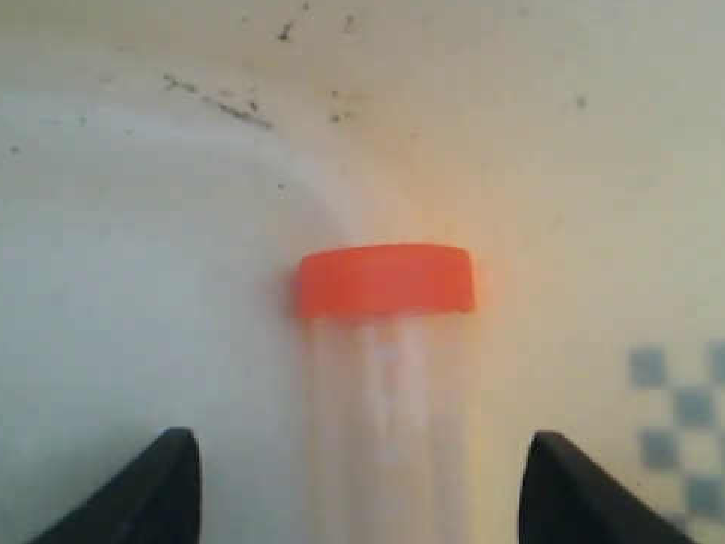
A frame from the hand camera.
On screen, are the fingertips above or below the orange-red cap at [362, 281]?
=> below
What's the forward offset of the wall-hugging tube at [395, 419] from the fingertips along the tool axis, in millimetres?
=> 21 mm
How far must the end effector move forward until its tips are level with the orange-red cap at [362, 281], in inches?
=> 0.7 in
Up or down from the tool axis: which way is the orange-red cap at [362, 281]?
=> up
